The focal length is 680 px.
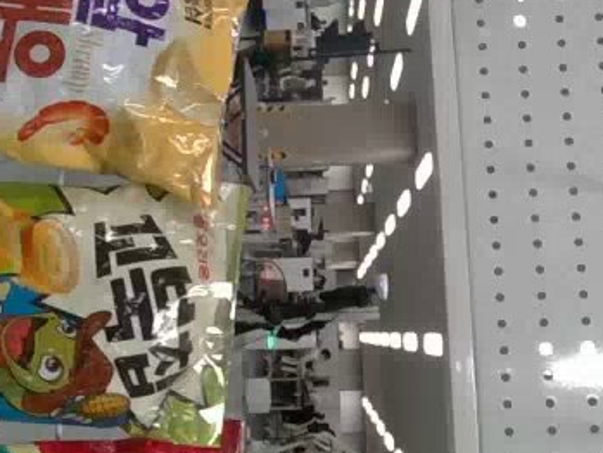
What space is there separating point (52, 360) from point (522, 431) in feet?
0.900

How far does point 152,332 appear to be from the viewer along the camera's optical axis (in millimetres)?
389

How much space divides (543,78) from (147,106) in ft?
0.821

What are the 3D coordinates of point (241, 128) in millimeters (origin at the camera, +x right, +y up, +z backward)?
(-437, 699, -4903)

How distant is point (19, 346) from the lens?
36.2cm

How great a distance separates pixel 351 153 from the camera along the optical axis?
614.9 centimetres

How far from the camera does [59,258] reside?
37.5 centimetres

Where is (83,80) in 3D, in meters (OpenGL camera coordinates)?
(-0.122, 0.082, -0.379)

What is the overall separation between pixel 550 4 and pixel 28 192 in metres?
0.349

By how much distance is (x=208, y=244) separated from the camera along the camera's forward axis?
42.3 cm

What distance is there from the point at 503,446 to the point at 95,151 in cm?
29.7

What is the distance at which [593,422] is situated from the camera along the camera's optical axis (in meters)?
0.406

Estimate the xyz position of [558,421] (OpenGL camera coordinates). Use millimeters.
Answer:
(152, -115, -406)

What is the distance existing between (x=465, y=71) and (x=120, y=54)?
0.714 ft

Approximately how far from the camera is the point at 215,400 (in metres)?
0.419

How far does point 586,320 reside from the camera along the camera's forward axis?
0.417m

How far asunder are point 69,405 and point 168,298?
82 millimetres

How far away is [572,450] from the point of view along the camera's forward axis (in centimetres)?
40.3
